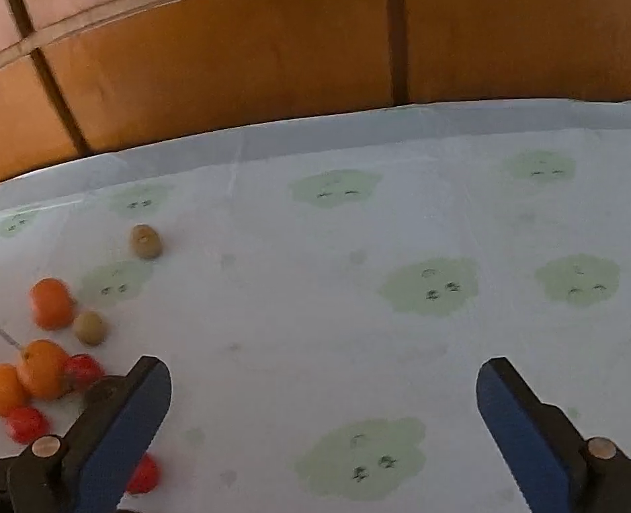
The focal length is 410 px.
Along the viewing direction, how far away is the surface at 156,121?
0.414 m
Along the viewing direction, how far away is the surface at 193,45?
0.353 m
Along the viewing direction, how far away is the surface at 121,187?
0.366 m
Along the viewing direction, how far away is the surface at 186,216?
0.323 m
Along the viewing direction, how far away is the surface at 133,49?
0.350 m
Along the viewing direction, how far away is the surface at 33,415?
0.204 m
